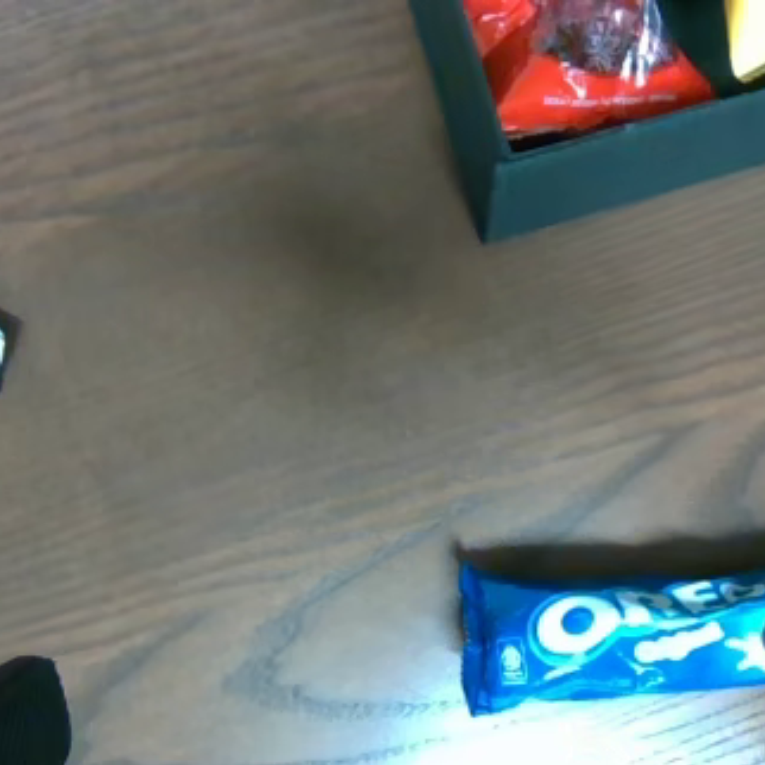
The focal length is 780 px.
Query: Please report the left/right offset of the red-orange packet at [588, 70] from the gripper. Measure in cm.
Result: 6.4 cm right
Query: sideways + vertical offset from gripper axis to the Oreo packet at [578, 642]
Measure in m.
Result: 0.060 m right / 0.120 m down
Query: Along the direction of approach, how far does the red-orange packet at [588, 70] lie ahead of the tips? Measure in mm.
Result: about 240 mm
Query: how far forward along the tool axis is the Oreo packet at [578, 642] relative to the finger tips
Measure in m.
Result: about 0.145 m
